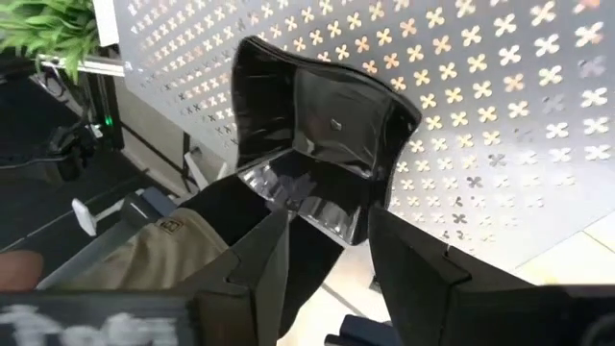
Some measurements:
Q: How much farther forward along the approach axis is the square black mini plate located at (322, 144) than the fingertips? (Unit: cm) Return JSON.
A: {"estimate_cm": 8.2}
